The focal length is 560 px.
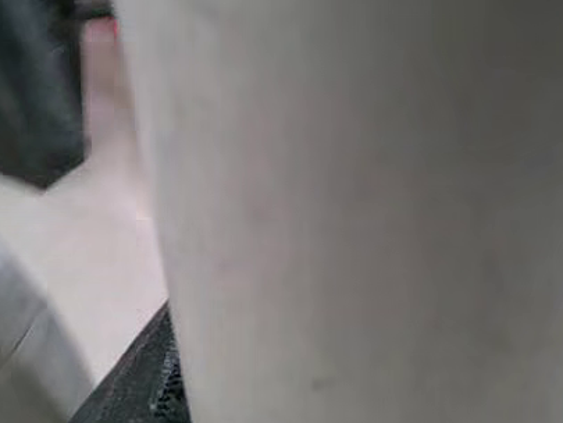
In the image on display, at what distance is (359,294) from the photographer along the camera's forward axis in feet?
0.166

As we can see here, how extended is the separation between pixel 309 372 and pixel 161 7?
0.117 ft

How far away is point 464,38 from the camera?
0.039 metres

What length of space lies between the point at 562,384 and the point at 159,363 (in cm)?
4.5

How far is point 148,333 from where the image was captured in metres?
0.079

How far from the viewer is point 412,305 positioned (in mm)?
50

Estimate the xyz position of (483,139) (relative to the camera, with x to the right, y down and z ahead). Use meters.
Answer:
(0.015, -0.005, 0.042)

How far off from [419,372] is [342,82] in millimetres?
28

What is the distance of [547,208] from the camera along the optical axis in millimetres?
44

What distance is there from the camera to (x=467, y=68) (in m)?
0.040

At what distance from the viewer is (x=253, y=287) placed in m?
0.054

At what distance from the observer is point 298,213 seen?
49 millimetres

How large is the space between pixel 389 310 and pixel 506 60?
0.077 ft

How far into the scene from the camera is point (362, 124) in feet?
0.145

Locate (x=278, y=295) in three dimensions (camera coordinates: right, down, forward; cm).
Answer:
(0.0, 0.8, 5.3)

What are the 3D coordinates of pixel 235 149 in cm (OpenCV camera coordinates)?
(-0.4, -0.5, 4.9)

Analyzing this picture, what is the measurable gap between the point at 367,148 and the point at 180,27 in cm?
1.8
